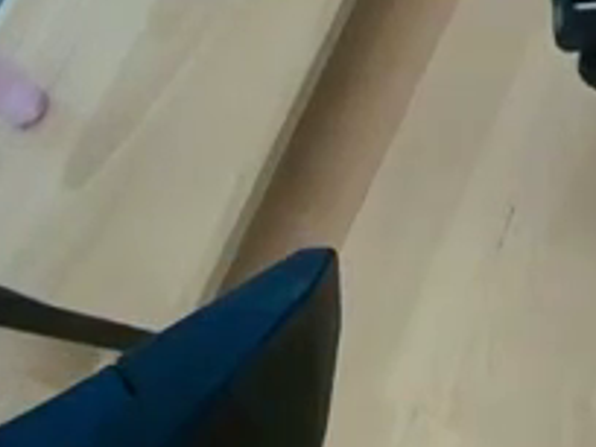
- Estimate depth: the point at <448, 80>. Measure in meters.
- 0.490 m
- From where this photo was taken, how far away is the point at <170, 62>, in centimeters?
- 50.3 cm
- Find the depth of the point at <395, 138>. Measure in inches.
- 19.3 in
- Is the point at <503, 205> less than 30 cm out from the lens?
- no
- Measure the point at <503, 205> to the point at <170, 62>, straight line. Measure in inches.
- 7.3 in
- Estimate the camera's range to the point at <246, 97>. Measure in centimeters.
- 47.7 cm
